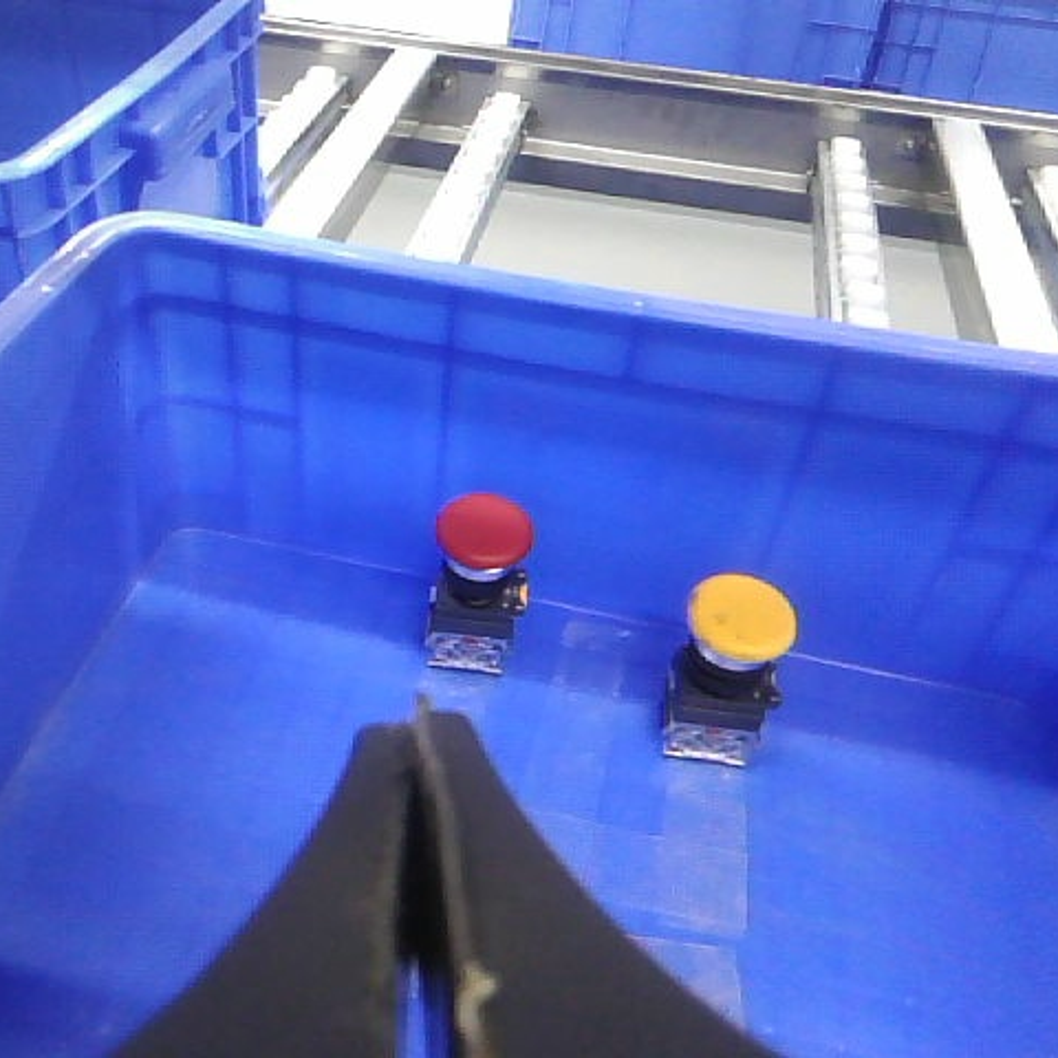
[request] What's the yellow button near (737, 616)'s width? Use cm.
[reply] Around 3.9 centimeters.
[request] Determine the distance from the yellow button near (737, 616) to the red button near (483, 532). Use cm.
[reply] Around 9.9 centimeters.
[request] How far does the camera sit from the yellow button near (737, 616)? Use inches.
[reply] Around 15.6 inches.
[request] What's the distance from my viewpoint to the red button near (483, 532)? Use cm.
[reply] Around 42.5 centimeters.
